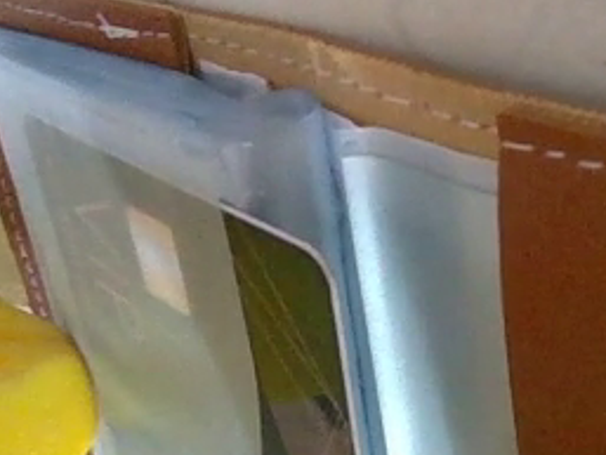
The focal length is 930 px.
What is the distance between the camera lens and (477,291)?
79 mm

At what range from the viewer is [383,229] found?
0.279 ft

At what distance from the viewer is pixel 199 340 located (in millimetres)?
103

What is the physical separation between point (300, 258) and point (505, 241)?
20mm

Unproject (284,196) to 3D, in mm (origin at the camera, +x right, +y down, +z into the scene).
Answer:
(-2, -3, 84)

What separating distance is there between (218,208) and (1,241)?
96 mm

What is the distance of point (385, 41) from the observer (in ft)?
0.27

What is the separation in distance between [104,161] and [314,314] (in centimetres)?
3.2

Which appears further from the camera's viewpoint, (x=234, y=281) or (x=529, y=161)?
(x=234, y=281)

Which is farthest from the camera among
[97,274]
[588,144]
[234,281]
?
[97,274]

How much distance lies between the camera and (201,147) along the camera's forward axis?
0.09 metres

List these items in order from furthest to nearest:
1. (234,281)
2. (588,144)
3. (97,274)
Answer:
1. (97,274)
2. (234,281)
3. (588,144)

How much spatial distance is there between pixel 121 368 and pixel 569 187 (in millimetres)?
75

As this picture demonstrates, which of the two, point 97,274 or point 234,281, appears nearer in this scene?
point 234,281

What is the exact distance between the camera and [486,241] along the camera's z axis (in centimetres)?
7.6

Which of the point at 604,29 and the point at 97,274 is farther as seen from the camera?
the point at 97,274

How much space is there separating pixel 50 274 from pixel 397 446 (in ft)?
0.19

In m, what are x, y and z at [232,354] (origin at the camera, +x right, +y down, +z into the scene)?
(-0.007, 0.013, 0.099)

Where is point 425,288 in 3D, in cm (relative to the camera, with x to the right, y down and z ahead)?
(1.1, 0.6, 8.3)

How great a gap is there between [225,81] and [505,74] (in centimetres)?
3.4

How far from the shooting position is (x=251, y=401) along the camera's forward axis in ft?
0.33

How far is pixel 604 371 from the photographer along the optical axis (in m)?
0.07

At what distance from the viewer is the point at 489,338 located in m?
0.08
